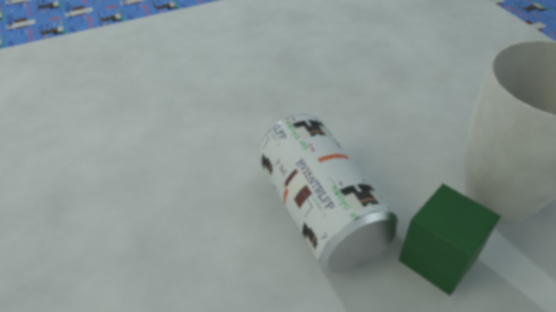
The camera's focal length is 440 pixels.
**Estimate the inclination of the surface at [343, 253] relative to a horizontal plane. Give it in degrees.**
90

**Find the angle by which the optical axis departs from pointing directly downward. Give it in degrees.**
44

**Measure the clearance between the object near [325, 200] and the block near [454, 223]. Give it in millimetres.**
7

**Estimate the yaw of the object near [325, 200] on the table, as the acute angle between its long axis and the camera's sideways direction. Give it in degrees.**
66

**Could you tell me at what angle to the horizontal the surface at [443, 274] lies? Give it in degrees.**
90

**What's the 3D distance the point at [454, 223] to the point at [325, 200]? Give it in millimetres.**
89

